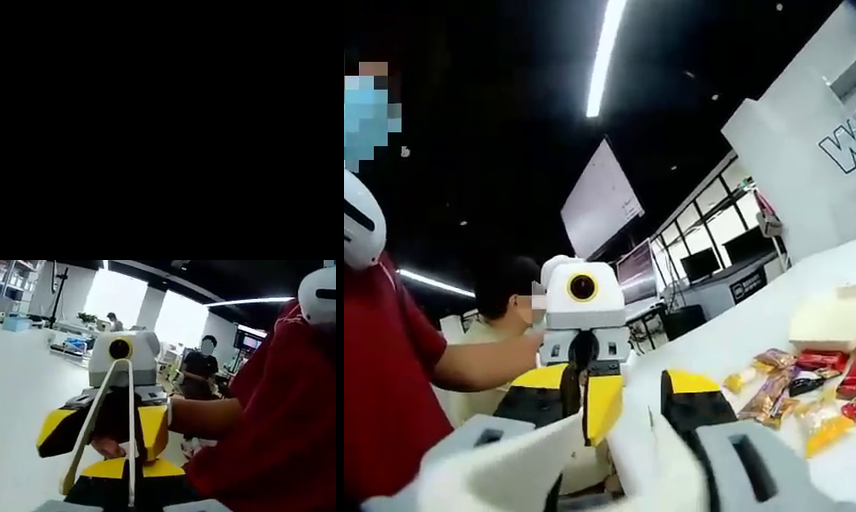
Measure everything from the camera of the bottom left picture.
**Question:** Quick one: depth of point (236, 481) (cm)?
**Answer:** 23.2 cm or so.

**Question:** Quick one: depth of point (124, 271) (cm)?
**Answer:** 453.1 cm or so.

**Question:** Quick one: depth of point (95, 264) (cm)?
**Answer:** 421.4 cm or so.

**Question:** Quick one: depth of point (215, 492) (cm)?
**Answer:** 25.5 cm or so.

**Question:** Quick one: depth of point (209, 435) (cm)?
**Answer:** 34.6 cm or so.

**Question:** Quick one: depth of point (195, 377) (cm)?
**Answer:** 243.0 cm or so.

